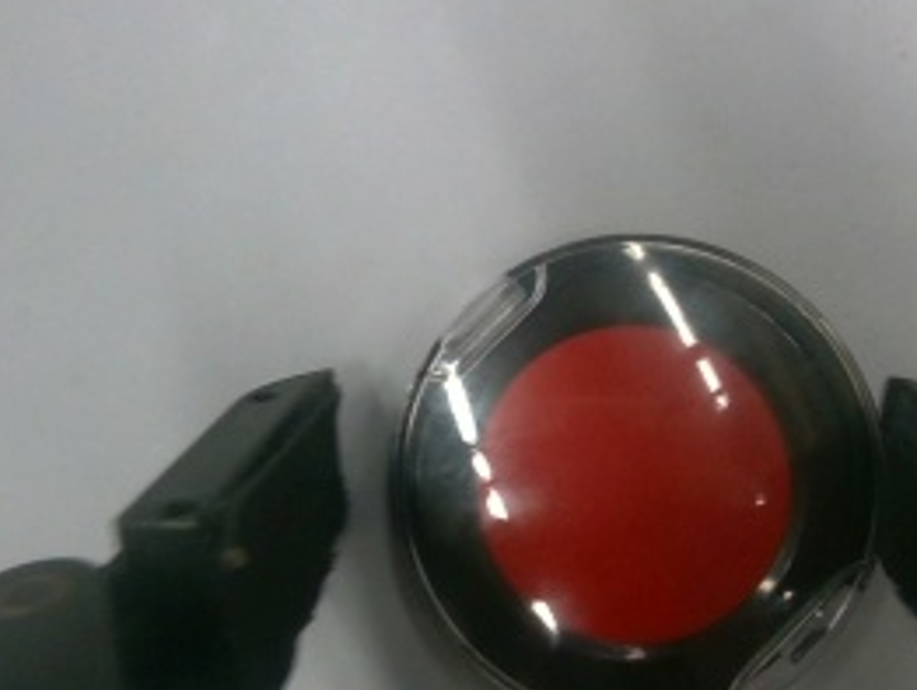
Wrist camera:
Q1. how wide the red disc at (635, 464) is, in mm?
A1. approximately 39 mm

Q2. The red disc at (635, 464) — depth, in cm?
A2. approximately 9.7 cm

